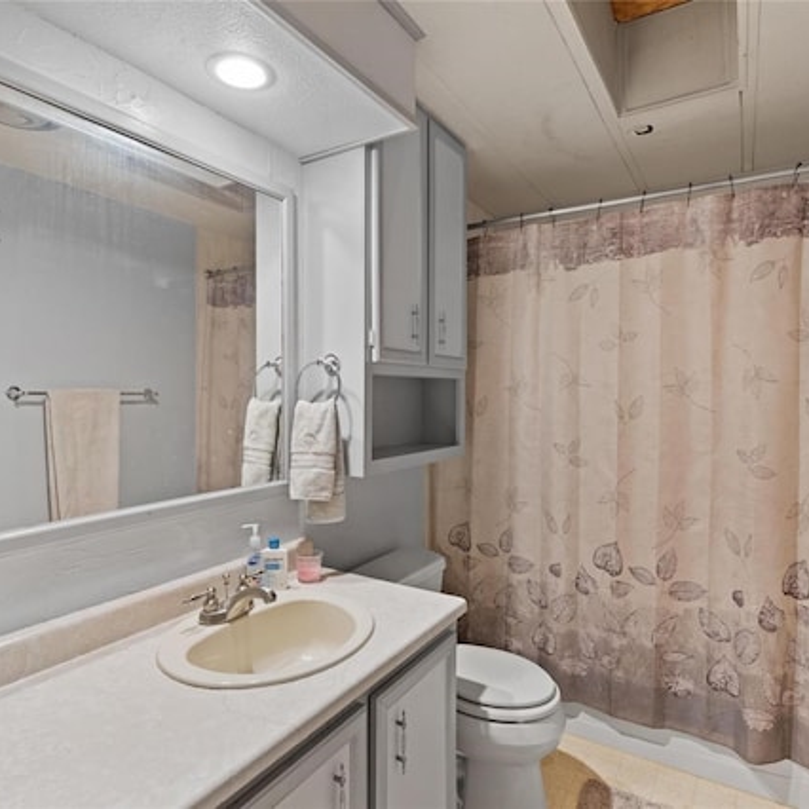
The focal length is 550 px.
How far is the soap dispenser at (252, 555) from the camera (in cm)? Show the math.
Endpoints: (251, 523), (254, 580)
Real span ~ 14.7 cm
Apparent span = sqrt((254 - 251)**2 + (580 - 523)**2) = 57 px
Depth = focal length * real span / apparent span = 550 * 14.7 / 57 = 141.8 cm
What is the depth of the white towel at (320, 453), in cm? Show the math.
Endpoints: (317, 401), (317, 524)
Real span ~ 35.5 cm
Apparent span = 524 - 401 = 123 px
Depth = focal length * real span / apparent span = 550 * 35.5 / 123 = 158.7 cm
